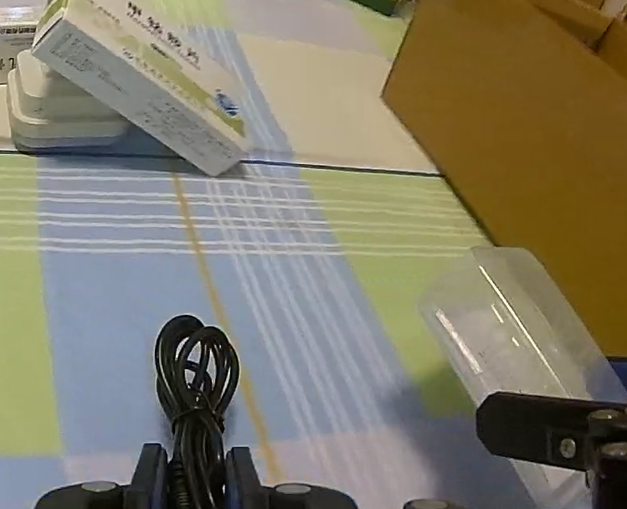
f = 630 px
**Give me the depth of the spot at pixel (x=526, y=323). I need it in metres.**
roughly 0.200 metres

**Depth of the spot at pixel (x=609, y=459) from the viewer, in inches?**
roughly 4.5 inches

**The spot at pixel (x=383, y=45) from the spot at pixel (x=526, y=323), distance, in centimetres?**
roughly 42.4 centimetres

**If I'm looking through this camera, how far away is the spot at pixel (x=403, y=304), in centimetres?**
roughly 30.2 centimetres

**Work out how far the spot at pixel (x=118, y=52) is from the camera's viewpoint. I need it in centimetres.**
roughly 25.9 centimetres

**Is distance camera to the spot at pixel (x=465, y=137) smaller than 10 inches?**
nope

